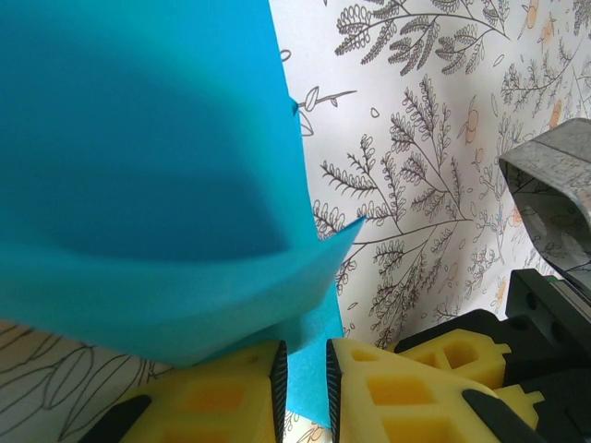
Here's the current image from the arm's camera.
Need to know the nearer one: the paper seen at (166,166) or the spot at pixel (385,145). the paper seen at (166,166)
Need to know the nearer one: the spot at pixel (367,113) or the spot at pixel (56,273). the spot at pixel (56,273)
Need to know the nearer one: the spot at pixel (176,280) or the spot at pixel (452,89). the spot at pixel (176,280)
